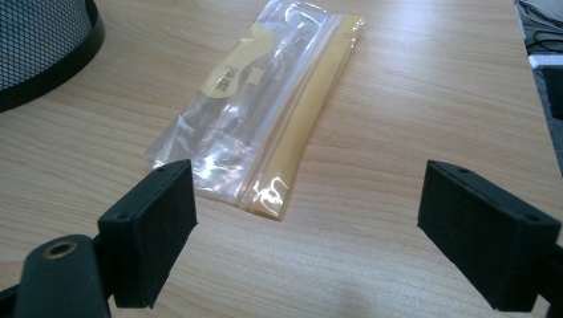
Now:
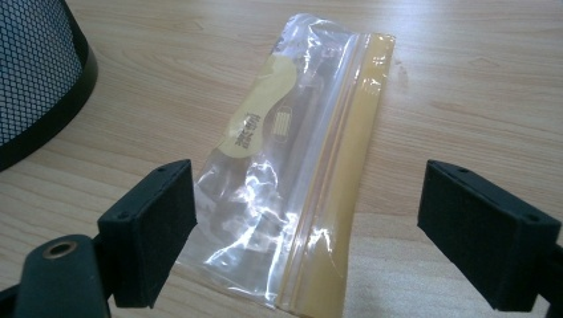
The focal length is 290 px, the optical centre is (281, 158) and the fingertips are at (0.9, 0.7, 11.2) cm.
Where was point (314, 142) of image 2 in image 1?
[282, 94]
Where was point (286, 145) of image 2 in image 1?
[257, 92]
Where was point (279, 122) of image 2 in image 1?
[253, 74]
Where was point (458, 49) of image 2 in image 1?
[414, 30]
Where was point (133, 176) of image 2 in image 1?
[130, 112]
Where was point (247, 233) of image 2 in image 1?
[218, 152]
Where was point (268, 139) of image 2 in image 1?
[243, 86]
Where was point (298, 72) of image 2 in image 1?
[274, 40]
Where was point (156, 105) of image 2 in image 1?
[153, 62]
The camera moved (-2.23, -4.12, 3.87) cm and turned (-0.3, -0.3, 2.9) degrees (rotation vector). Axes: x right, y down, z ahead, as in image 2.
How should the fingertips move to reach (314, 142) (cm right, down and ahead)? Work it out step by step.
In image 1: (282, 94)
Lens distortion: small
With the camera's turn undone = (282, 94) rotated by (0.3, 0.3, -2.9) degrees = (280, 92)
Disparity in y = 92 − 142 = -50 px
Pixels from centre = 92 − 158 = -66 px
Depth = (focal length × move down − pixels from centre × move ahead) ÷ disparity = (290 × (-4.12) − (-66) × 3.87) ÷ (-50) = (-1194.8 − (-255.42)) ÷ (-50) = -939.38 ÷ (-50) = 18.8 cm
Right of the camera = (x − centre x) × depth ÷ focal length = (314 − 281) × 18.8 ÷ 290 = 2.1 cm
Down from the camera = (y − centre y) × depth ÷ focal length = (142 − 158) × 18.8 ÷ 290 = -1.0 cm
Offset = (right, down, depth) − fingertips = (2.1, -1.0, 18.8) − (0.9, 0.7, 11.2) = (1.2, -1.7, 7.6) cm
Would the fingertips close on that exact spot? no
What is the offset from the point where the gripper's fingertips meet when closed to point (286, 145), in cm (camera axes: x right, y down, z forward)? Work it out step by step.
In image 1: (257, 92)
Lens distortion: small
With the camera's turn undone = (257, 92) rotated by (0.3, 0.3, -2.9) degrees = (255, 92)
Disparity in y = 92 − 145 = -53 px
Pixels from centre = 92 − 158 = -66 px
Depth = (focal length × move down − pixels from centre × move ahead) ÷ disparity = (290 × (-4.12) − (-66) × 3.87) ÷ (-53) = (-1194.8 − (-255.42)) ÷ (-53) = -939.38 ÷ (-53) = 17.7 cm
Right of the camera = (x − centre x) × depth ÷ focal length = (286 − 281) × 17.7 ÷ 290 = 0.3 cm
Down from the camera = (y − centre y) × depth ÷ focal length = (145 − 158) × 17.7 ÷ 290 = -0.8 cm
Offset = (right, down, depth) − fingertips = (0.3, -0.8, 17.7) − (0.9, 0.7, 11.2) = (-0.6, -1.5, 6.5) cm
Would the fingertips close on that exact spot? no
